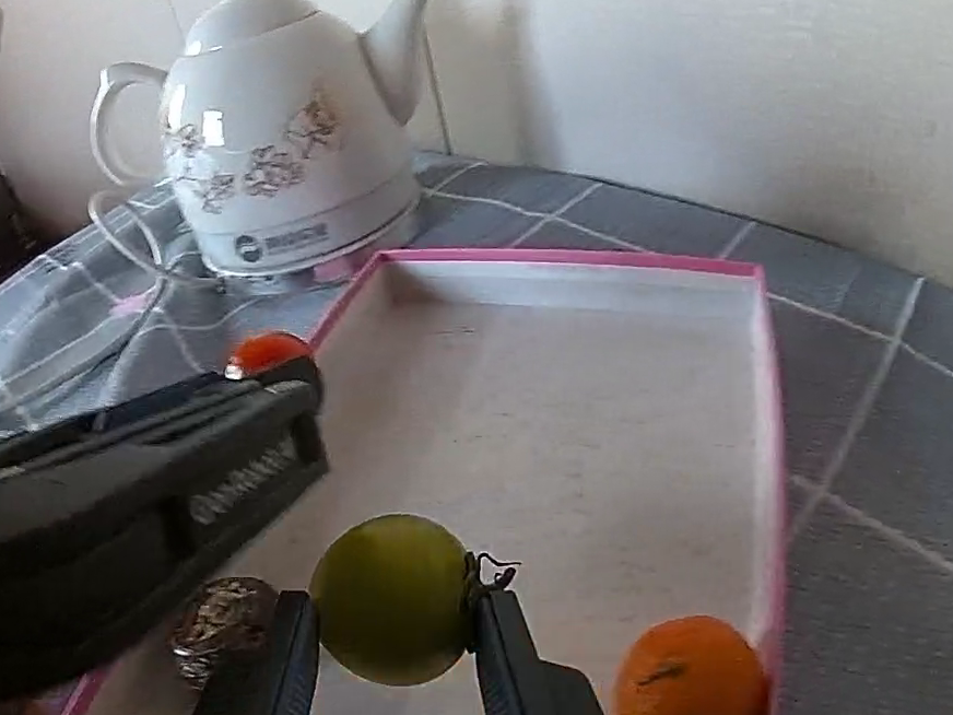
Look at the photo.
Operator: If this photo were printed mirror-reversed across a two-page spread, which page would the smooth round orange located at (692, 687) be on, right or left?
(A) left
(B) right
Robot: (A) left
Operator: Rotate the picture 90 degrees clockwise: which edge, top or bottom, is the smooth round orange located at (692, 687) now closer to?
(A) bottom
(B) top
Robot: (A) bottom
